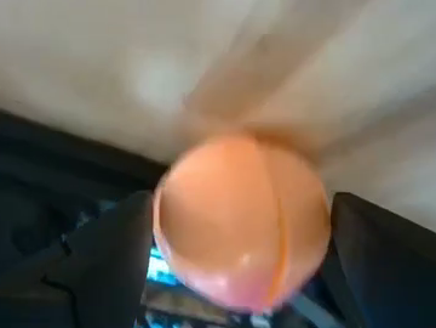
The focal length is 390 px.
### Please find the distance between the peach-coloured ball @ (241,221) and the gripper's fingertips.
5 mm

